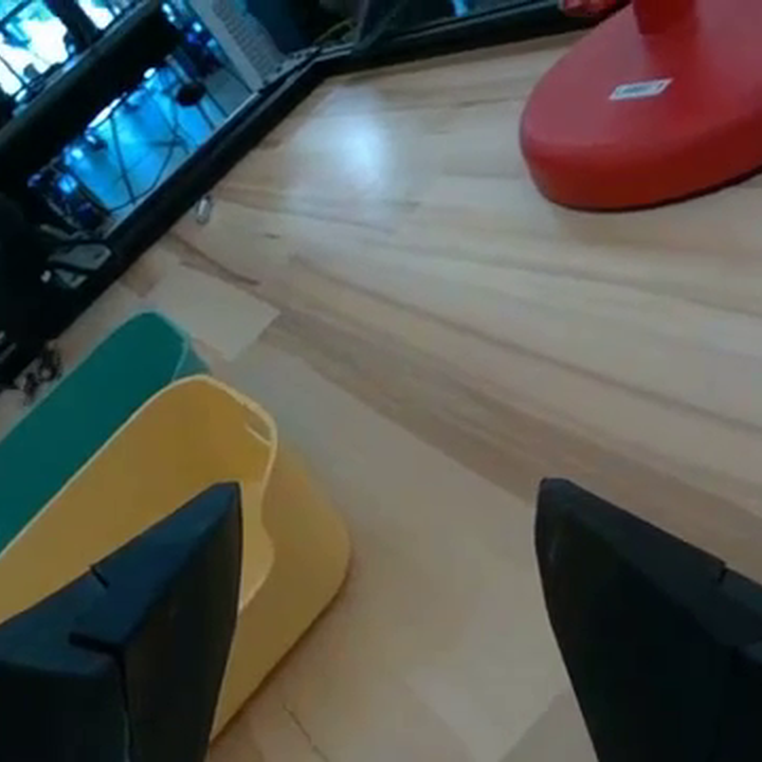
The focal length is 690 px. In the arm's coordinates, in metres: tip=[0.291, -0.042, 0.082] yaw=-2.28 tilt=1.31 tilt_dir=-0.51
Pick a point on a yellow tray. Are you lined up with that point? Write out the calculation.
Yellow tray: pixel (195, 441)
Where the gripper would land, going straight down: (610, 728)
Error right in the picture ≈ -0.116 m
Error up in the picture ≈ 0.130 m
Picture right, in the arm's axes = (cos(yaw), sin(yaw)) = (cos(-2.28), sin(-2.28)) = (-0.651, -0.759)
Picture up, in the arm's axes = (-sin(yaw), cos(yaw)) = (0.759, -0.651)
Move = error right · picture right + error up · picture up = -0.116 · (-0.651, -0.759) + 0.130 · (0.759, -0.651) = (0.174, 0.003) m
Goal = tip + move = (0.291, -0.042) + (0.174, 0.003) = (0.465, -0.039) m
Distance to move = √(0.174² + 0.003²) = 0.174 m
Lined up (within 0.02 m)? 0.174 ≥ 0.02, so no
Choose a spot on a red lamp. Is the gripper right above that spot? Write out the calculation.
Red lamp: pixel (703, 85)
Where the gripper would land, going straight down: (610, 728)
Error right in the picture ≈ 0.113 m
Error up in the picture ≈ 0.197 m
Picture right, in the arm's axes = (cos(yaw), sin(yaw)) = (cos(-2.28), sin(-2.28)) = (-0.651, -0.759)
Picture up, in the arm's axes = (-sin(yaw), cos(yaw)) = (0.759, -0.651)
Move = error right · picture right + error up · picture up = 0.113 · (-0.651, -0.759) + 0.197 · (0.759, -0.651) = (0.076, -0.214) m
Goal = tip + move = (0.291, -0.042) + (0.076, -0.214) = (0.367, -0.256) m
Distance to move = √(0.076² + (-0.214)²) = 0.227 m
Lined up (within 0.02 m)? 0.227 ≥ 0.02, so no
